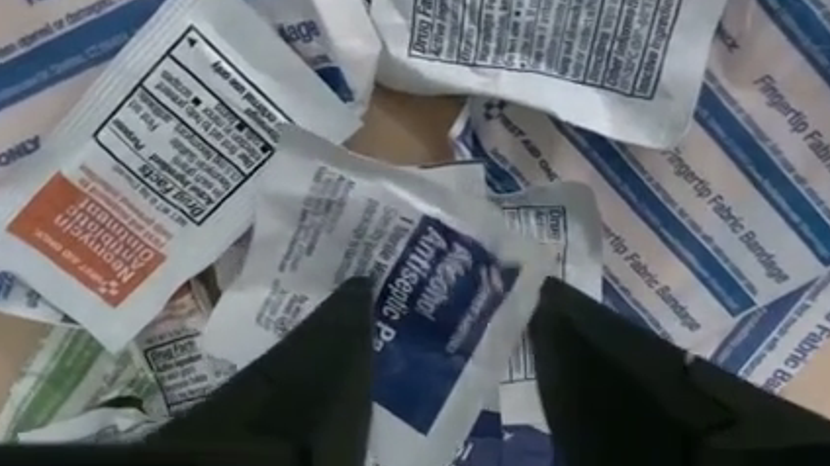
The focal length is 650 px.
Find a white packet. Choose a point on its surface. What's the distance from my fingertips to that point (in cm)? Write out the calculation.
Where the fingertips would meet: at (471, 317), depth ≈ 10.9 cm
White packet: at (120, 212), depth ≈ 10.7 cm
Ahead = object depth - fingertip depth = 10.7 - 10.9 = -0.2 cm
Right of the fingertips ≈ -5.9 cm
Down from the fingertips ≈ -1.8 cm
Total distance = √(ahead² + right² + down²) = √((-0.2)² + (-5.9)² + (-1.8)²) = 6.2 cm
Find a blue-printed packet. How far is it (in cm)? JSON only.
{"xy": [359, 218], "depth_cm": 10.6}
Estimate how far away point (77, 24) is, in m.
0.097
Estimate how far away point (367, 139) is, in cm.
10.4
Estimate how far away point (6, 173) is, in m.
0.105
